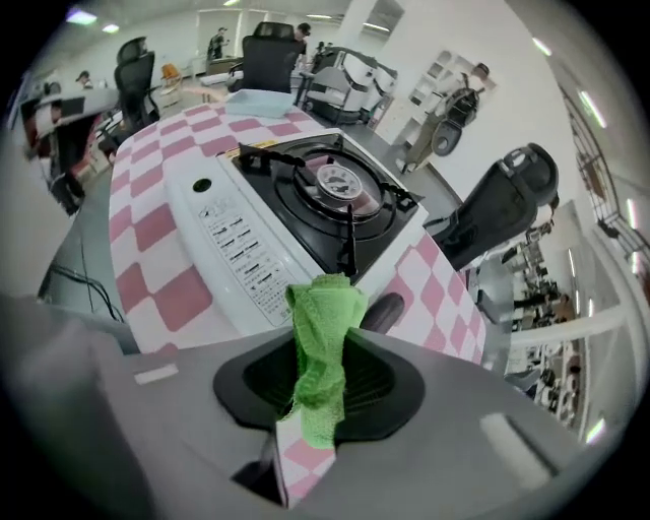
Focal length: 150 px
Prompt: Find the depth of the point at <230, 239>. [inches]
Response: 5.0 inches

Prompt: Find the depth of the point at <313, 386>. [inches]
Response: 2.8 inches

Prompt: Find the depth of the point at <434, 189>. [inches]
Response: 81.0 inches

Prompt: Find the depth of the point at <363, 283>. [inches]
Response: 5.9 inches

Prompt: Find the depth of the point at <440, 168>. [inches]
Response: 85.3 inches

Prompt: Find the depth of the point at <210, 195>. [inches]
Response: 5.3 inches

